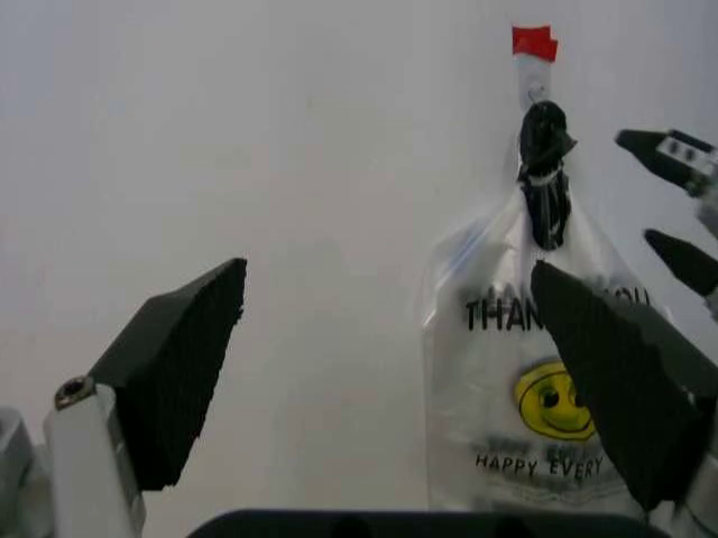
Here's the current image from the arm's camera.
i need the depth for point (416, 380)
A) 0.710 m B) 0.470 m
B
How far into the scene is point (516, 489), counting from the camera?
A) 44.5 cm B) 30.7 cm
A
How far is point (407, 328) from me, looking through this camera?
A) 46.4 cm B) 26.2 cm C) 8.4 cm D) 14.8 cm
A
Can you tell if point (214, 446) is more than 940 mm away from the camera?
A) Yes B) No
B
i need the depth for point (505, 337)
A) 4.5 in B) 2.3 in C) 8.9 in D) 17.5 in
D
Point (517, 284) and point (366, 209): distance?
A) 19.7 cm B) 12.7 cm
A
